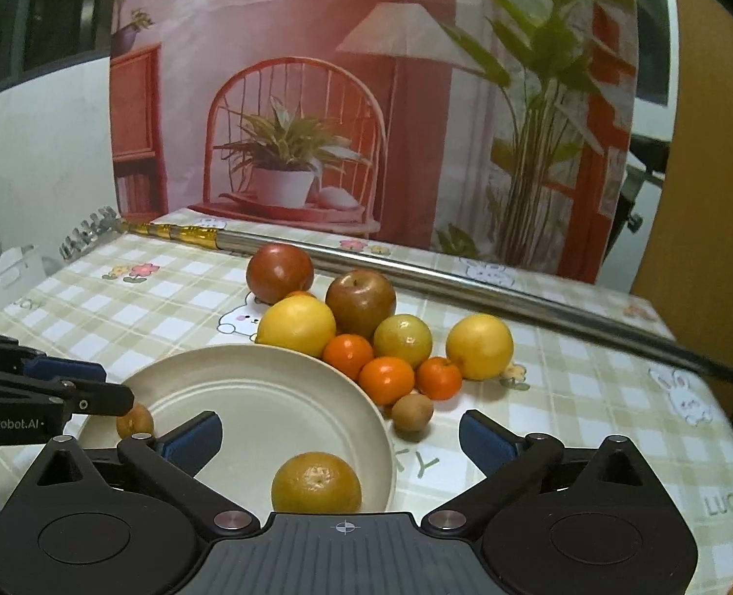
What is the true 3D distance from the kiwi at pixel column 412, row 412 to the spot at column 475, row 281 in millimeters? No need to be exact.
=> The distance is about 222 millimetres.
What is the true 3D distance from the cream plate at pixel column 260, row 392 to the long metal pole at pixel column 456, row 280 in millimeters? No need to be exact.
=> The distance is about 259 millimetres.
What is the true 3D distance from the orange at pixel column 316, row 482 to the checked tabletop at pixel column 578, row 402 in millimeters? No need to be exact.
=> The distance is about 260 millimetres.
What is the true 3D distance from the spot at column 376, row 276 to the spot at column 509, row 182 in millimeters? No need to be exact.
=> The distance is about 507 millimetres.
What is the true 3D distance from the spot at column 184, row 82 to the spot at column 456, row 452 in millimeters? No need to be exact.
=> The distance is about 917 millimetres.
What is the true 3D distance from the spot at column 389, row 407 to the spot at column 400, row 494 in millimeters? No need to be exact.
=> The distance is about 71 millimetres.
